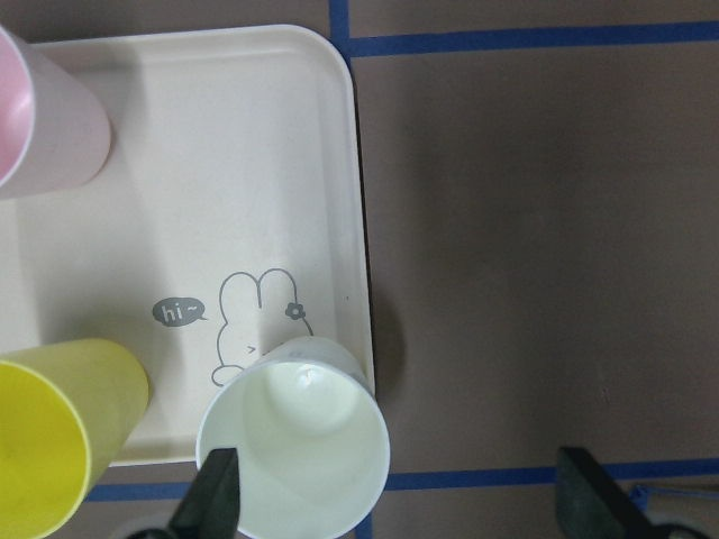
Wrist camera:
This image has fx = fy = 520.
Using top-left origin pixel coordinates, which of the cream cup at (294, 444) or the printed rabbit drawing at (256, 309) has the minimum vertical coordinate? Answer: the printed rabbit drawing
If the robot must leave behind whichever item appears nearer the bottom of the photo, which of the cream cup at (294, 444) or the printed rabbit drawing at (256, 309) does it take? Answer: the printed rabbit drawing
